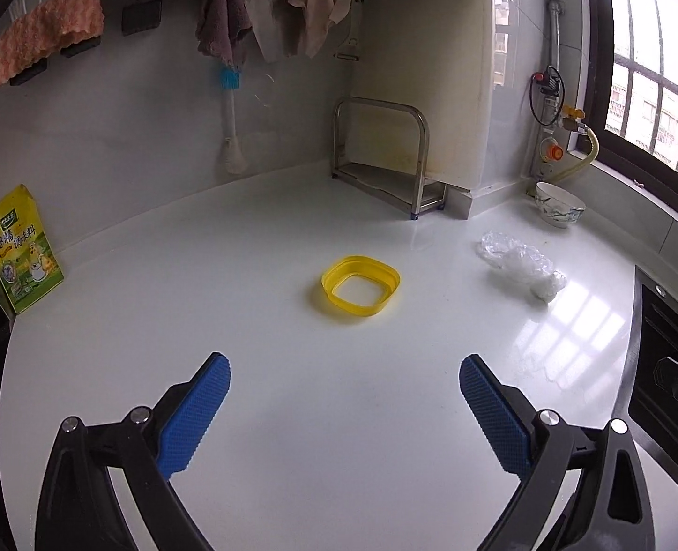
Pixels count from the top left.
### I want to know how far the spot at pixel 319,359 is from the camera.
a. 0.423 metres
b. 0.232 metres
b

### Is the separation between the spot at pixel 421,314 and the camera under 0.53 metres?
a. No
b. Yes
b

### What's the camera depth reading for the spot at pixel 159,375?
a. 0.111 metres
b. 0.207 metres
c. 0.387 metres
b

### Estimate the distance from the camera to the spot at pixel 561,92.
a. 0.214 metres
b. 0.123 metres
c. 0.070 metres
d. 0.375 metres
d

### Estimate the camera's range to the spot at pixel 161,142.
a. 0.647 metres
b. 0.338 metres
b

